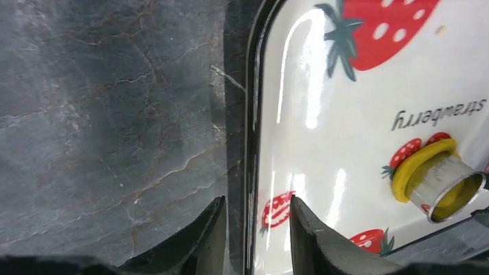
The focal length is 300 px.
my fingertips and the point located at 414,166: how far apart (cm)? Reply in plain English.
Answer:
About 17.4 centimetres.
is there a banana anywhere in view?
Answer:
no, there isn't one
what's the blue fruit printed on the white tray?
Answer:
the printed fruit is red, not blue, and they're strawberries.
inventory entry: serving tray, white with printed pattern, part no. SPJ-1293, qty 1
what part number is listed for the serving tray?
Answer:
SPJ-1293
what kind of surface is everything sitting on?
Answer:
it's a dark grey surface with a mottled, stone-like look.
